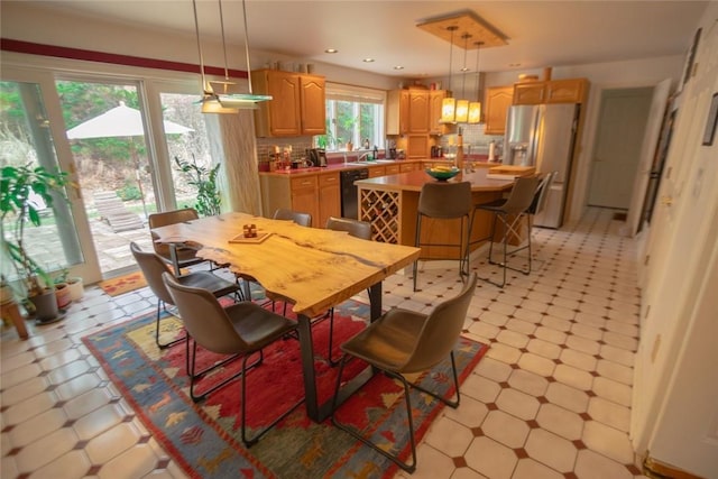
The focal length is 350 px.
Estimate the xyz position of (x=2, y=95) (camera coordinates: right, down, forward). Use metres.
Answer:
(-2.89, -1.17, 2.83)

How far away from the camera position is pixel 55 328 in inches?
109

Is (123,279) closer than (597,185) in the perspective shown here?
Yes

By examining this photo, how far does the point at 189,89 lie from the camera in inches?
155

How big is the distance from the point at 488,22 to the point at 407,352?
3206mm

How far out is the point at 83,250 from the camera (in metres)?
3.41

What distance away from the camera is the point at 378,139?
6855mm

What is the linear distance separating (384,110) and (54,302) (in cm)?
570

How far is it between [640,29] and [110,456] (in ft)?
17.8

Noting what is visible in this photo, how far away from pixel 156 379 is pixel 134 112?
9.29 feet

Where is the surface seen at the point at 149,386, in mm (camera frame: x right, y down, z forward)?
(-1256, 882, 2092)

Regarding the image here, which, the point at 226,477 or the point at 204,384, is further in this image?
the point at 204,384

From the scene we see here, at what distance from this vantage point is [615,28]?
3.48 m

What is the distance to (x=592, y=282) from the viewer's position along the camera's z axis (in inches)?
136

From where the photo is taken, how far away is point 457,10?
2.92 m

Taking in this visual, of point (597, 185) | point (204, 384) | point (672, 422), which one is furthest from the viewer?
point (597, 185)

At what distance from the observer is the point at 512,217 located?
421 cm

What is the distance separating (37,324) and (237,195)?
90.0 inches

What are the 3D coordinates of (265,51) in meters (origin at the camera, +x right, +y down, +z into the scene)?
(-1.20, -2.42, 4.47)

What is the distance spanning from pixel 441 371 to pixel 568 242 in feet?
11.6

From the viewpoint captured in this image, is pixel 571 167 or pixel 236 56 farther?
pixel 571 167

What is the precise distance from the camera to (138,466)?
1.59m

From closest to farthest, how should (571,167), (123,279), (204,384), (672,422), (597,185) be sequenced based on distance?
(672,422) < (204,384) < (123,279) < (571,167) < (597,185)
